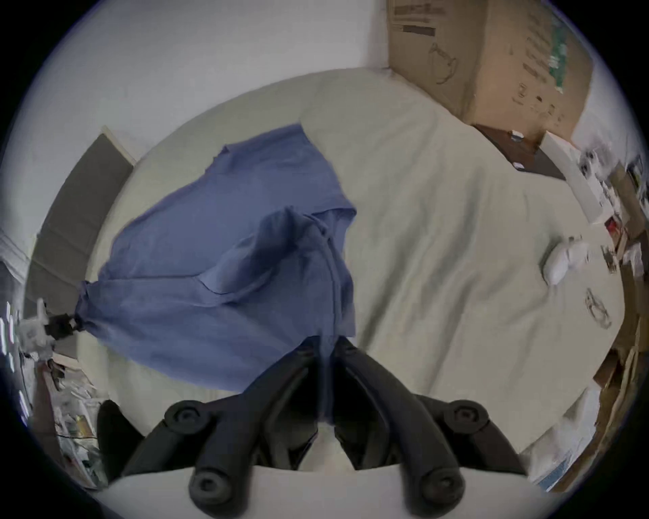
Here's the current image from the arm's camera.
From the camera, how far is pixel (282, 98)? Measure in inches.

About 17in

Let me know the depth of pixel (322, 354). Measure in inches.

About 3in

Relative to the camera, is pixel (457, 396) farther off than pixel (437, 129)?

No

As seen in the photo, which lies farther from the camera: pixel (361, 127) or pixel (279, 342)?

Pixel (361, 127)

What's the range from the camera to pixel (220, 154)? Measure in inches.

About 13in

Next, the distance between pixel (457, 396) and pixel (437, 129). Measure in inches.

About 17in

